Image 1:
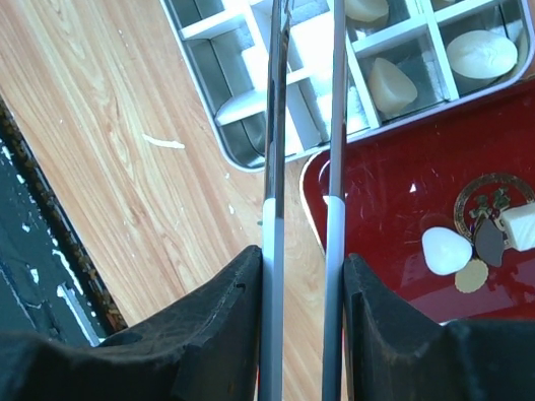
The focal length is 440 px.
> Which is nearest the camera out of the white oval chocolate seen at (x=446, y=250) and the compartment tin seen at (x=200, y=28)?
the compartment tin
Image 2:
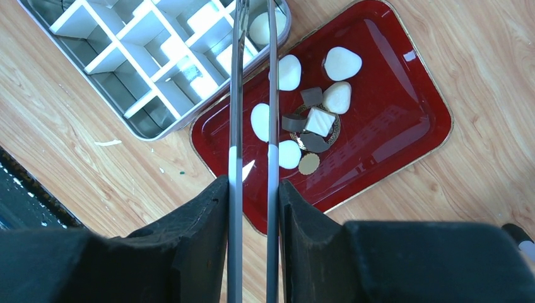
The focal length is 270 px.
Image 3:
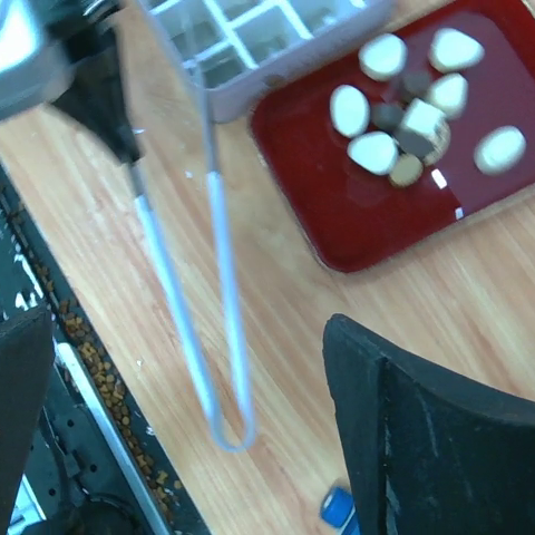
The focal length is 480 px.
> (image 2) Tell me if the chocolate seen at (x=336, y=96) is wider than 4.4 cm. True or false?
false
